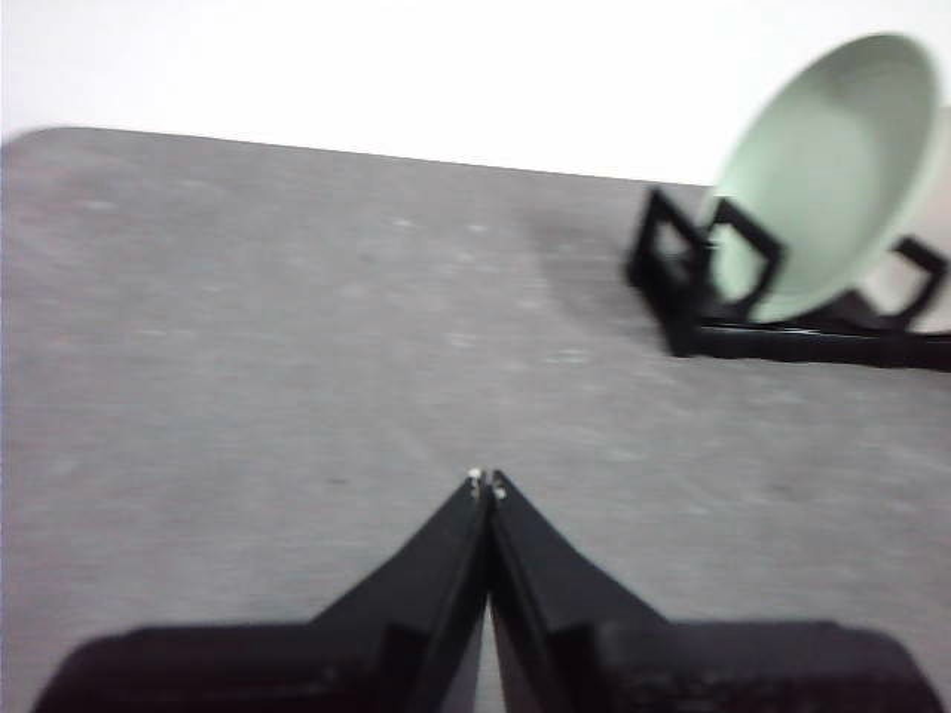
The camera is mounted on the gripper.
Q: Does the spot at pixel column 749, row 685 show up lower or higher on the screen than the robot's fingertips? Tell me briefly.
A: In the picture, the spot at pixel column 749, row 685 appears lower than the robot's fingertips.
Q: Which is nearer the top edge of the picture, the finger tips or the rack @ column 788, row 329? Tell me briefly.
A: The rack @ column 788, row 329 is closer to the top edge than the finger tips.
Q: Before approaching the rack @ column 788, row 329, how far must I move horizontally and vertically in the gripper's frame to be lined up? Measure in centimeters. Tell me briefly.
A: You'd move 20.4cm to the right and 7.1cm down.
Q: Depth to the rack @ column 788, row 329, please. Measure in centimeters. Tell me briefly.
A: 45.9cm.
